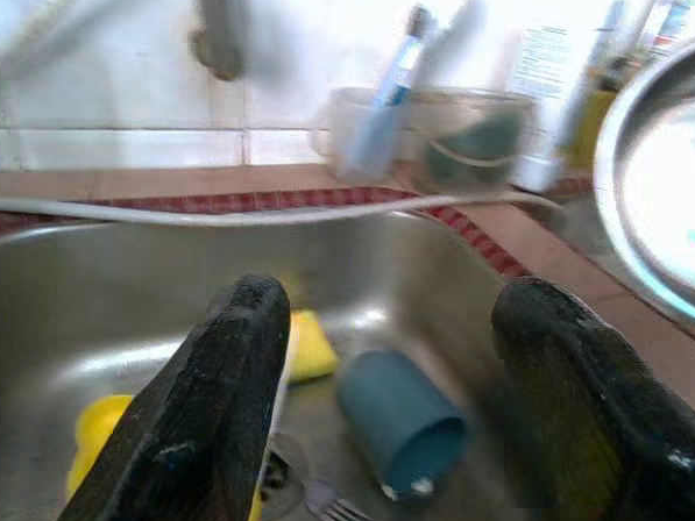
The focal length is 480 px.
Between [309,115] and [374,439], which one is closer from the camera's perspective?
[374,439]

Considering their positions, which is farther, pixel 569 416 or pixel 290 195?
pixel 290 195

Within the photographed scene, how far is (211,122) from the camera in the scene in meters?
0.445

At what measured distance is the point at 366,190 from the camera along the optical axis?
0.461m

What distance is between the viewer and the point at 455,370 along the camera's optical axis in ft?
1.432

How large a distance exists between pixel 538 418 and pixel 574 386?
0.047 ft

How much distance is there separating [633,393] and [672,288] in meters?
0.183

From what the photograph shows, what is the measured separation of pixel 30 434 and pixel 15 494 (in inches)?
1.87

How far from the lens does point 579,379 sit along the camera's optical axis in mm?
71

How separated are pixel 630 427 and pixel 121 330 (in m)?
0.427

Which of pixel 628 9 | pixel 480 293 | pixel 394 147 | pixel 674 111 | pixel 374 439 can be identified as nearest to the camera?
pixel 674 111

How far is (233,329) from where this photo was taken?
0.246ft

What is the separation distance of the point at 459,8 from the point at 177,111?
26.0 cm

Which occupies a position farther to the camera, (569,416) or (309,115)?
(309,115)

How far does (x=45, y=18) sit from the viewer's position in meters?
0.351

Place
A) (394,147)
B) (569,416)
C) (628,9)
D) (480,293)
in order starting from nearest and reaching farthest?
(569,416)
(480,293)
(394,147)
(628,9)

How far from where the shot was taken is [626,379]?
0.217ft

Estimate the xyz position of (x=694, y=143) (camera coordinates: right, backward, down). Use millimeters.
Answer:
(169, -224, -57)

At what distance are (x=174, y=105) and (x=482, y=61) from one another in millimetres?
324

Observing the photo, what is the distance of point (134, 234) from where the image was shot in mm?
378

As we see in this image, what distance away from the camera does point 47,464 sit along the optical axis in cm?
35.1

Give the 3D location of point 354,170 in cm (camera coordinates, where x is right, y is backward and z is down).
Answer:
(0.7, -45.6, -8.7)

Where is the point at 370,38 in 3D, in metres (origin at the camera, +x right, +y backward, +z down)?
(0.023, -0.456, -0.215)
